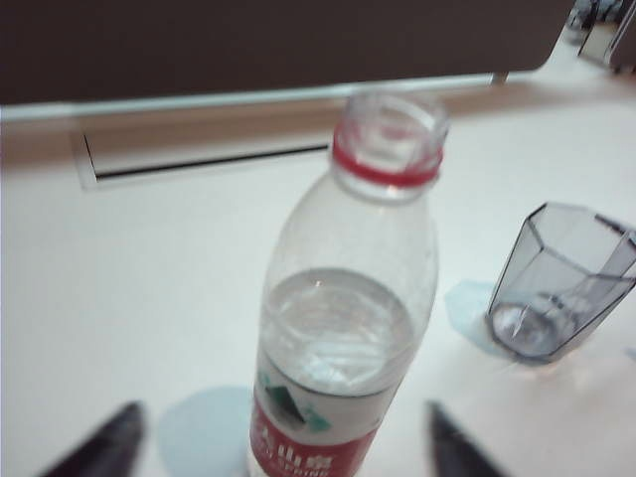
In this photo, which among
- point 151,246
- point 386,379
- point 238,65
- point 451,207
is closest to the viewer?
point 386,379

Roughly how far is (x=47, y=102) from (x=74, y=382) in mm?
358

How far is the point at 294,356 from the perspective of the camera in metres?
0.155

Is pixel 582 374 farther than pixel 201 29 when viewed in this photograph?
No

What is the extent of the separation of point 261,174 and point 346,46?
0.255 metres

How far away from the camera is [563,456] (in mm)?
291

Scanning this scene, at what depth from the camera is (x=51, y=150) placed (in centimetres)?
47.2

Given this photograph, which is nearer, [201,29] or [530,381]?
[530,381]

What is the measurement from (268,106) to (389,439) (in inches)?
18.71

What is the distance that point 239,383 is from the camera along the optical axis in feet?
0.979

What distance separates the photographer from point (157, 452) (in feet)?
0.846

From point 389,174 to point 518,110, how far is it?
2.368ft

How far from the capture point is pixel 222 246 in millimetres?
397

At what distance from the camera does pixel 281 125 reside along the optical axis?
589 millimetres

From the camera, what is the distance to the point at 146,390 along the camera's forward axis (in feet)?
0.939

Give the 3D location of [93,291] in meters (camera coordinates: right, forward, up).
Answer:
(-0.174, 0.340, -0.039)

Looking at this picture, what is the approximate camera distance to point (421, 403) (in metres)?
0.305

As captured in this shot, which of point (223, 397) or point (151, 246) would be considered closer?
point (223, 397)

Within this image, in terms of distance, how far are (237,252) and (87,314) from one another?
0.123 meters

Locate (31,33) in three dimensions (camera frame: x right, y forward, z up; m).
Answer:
(-0.291, 0.444, 0.204)

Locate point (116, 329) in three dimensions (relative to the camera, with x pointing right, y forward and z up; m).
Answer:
(-0.147, 0.318, -0.063)

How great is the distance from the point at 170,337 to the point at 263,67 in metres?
0.402

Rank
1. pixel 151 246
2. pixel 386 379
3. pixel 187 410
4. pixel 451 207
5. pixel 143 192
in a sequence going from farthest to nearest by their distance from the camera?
pixel 451 207 → pixel 143 192 → pixel 151 246 → pixel 187 410 → pixel 386 379
